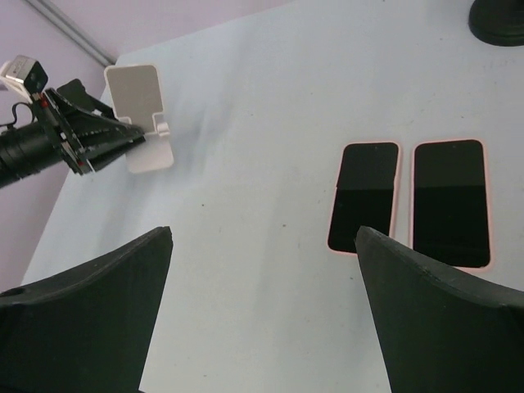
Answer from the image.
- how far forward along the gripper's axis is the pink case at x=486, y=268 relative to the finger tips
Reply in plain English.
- Close to 6.1 centimeters.
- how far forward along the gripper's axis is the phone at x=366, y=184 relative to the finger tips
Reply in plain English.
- Close to 18.0 centimeters.
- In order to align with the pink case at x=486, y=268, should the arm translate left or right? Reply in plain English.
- Right, I think.
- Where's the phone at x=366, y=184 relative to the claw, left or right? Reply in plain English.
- I'd say right.
